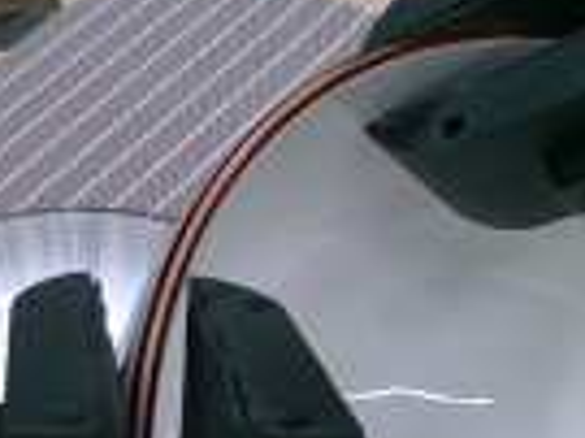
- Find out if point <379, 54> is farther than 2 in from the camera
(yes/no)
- Yes
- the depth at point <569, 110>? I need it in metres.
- Roughly 0.113 m.
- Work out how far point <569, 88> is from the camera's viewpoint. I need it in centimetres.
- Looks like 11.1 cm.
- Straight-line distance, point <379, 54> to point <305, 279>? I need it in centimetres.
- approx 3.9 cm
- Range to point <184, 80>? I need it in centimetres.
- Close to 36.8 cm.
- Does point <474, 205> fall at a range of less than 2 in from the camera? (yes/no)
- No
